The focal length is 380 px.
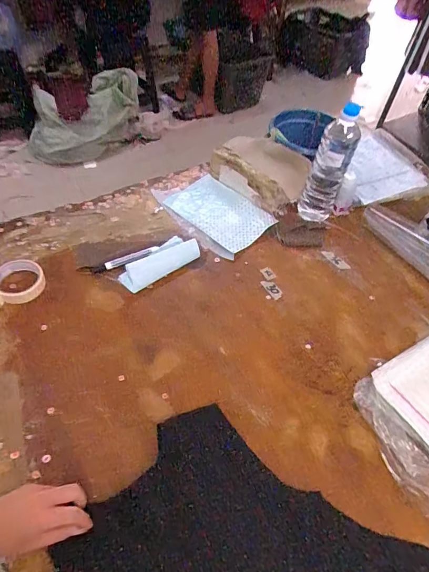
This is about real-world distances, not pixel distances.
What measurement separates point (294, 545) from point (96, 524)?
26.6 cm

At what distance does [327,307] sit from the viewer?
2.477 ft

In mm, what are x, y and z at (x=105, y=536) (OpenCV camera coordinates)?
(-143, 330, 502)

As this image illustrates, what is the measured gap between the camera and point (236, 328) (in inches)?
27.84

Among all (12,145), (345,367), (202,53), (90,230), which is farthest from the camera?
(202,53)

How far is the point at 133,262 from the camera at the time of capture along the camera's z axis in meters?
0.747

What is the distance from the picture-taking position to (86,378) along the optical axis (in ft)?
2.084

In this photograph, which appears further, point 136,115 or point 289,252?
point 136,115

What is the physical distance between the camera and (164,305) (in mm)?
726

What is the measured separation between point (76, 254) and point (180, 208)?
0.253 m

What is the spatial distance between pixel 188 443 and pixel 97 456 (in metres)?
0.133

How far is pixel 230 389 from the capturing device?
2.080 feet

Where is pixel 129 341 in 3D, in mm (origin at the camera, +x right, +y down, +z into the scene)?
(-153, 101, 684)

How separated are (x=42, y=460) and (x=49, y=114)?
6.327ft

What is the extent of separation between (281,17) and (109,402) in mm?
2587

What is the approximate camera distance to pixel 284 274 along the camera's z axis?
79.6 centimetres

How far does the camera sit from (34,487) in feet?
1.599

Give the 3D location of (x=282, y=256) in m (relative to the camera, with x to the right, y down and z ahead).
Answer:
(0.147, -0.063, 0.825)

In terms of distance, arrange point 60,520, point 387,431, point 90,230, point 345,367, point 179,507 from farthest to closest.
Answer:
point 90,230, point 345,367, point 387,431, point 179,507, point 60,520

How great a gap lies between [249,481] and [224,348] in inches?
8.56

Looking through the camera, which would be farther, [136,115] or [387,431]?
[136,115]

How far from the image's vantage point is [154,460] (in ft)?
1.806
